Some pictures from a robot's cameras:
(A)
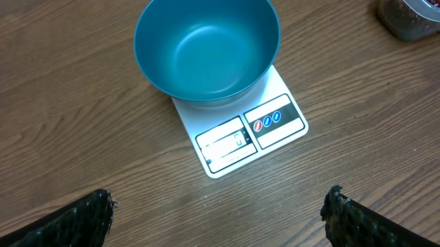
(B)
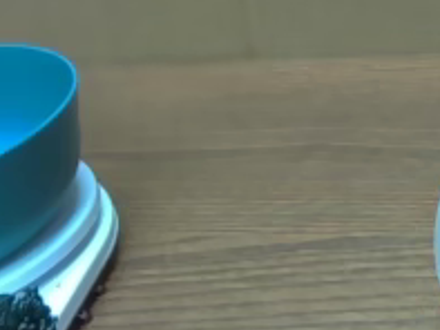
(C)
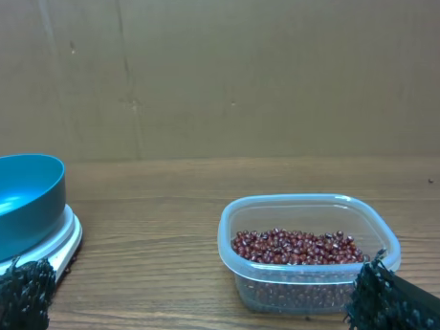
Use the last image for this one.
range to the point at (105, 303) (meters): 0.31
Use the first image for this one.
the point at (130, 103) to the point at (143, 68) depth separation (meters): 0.10
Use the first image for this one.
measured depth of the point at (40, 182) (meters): 0.32
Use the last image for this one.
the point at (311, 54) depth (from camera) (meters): 0.55
